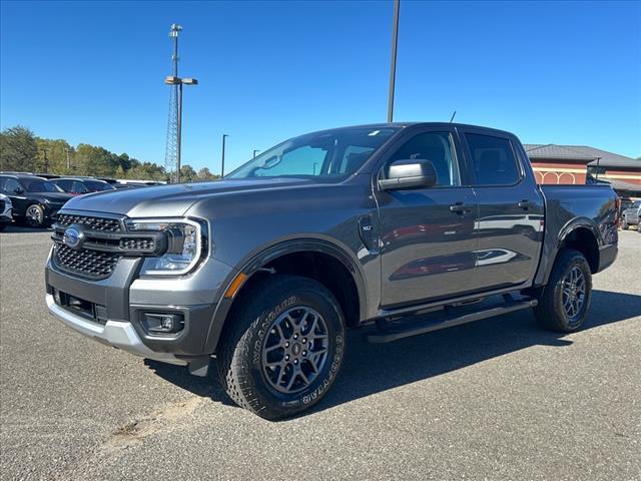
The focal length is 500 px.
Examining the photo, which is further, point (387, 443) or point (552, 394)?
point (552, 394)

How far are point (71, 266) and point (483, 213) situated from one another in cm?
321

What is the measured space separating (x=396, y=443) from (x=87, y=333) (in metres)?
1.95

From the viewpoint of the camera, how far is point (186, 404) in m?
3.42

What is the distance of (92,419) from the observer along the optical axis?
124 inches

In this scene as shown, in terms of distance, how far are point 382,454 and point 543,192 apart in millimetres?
3367

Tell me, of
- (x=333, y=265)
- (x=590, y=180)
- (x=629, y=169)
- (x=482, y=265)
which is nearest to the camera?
(x=333, y=265)

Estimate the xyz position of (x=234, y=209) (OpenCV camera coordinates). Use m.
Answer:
(-0.50, -0.18, 2.97)

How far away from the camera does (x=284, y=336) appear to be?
10.5 feet

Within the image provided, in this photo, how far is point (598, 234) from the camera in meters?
5.63

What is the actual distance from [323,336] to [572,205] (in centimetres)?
343

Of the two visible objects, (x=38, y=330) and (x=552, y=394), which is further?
(x=38, y=330)

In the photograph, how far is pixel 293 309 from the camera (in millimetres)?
3209

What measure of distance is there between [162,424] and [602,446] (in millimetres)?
2623

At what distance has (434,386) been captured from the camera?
12.4 feet

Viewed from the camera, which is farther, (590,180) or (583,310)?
(590,180)

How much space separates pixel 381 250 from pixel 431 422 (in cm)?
118

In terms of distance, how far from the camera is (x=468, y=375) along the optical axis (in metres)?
4.05

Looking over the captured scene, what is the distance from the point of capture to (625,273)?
10.1 m

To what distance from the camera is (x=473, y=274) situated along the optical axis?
168 inches

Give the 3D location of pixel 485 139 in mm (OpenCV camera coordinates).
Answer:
(1577, -964, 4832)

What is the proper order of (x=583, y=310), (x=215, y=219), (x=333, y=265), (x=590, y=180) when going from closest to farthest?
(x=215, y=219) → (x=333, y=265) → (x=583, y=310) → (x=590, y=180)

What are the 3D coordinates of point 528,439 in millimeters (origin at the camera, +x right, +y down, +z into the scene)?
(1235, 1182, 3000)
